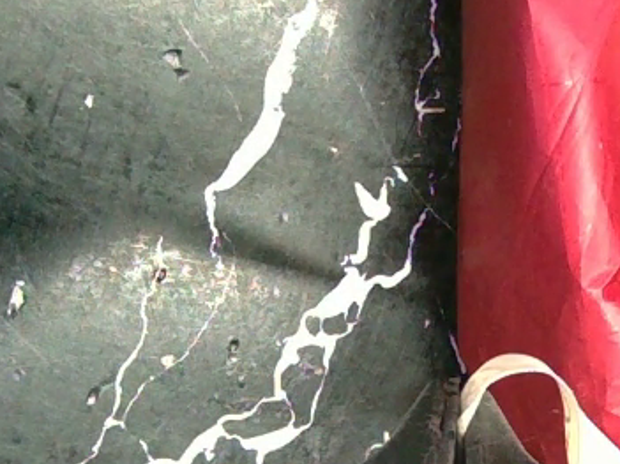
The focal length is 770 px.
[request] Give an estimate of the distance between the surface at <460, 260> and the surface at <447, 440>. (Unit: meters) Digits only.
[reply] 0.098
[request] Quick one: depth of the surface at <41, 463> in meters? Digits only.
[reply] 0.191
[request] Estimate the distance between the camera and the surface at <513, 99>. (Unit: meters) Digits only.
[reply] 0.164
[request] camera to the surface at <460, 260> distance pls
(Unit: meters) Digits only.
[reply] 0.203
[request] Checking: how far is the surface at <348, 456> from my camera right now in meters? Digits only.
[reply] 0.230
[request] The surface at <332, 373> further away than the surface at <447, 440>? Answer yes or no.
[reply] yes
